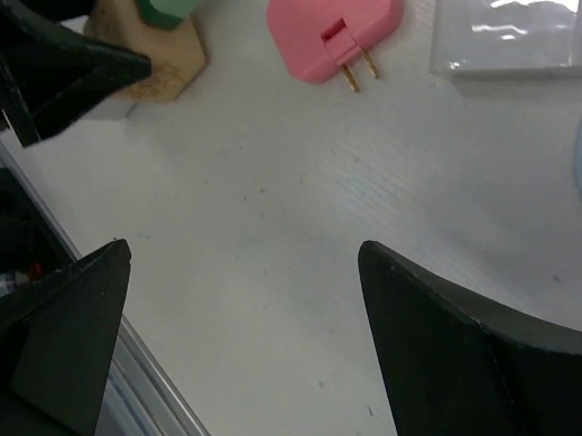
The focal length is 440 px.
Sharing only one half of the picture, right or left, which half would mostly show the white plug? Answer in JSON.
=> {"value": "right"}
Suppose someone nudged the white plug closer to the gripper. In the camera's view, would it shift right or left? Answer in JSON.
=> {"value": "left"}
